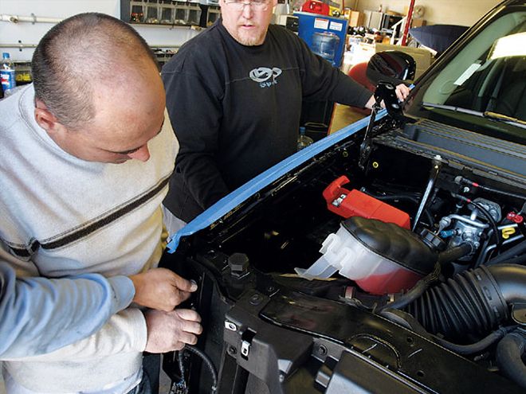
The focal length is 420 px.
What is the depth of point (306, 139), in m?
4.426
